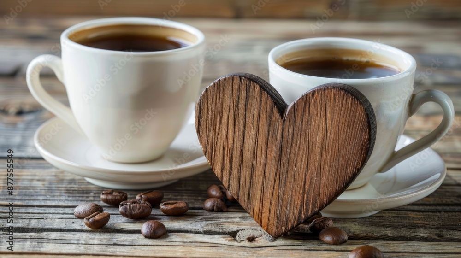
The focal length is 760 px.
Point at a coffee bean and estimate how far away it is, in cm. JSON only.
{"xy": [135, 209], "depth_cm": 33.9}
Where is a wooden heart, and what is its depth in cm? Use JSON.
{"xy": [284, 146], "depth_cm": 31.9}
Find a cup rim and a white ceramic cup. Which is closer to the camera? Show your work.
Cup rim: at (341, 39), depth ~ 36.4 cm
White ceramic cup: at (376, 91), depth ~ 31.9 cm
Depths: 31.9 < 36.4
Closer: white ceramic cup
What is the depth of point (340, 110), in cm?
30.3
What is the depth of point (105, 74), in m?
0.354
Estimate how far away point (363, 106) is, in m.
0.299
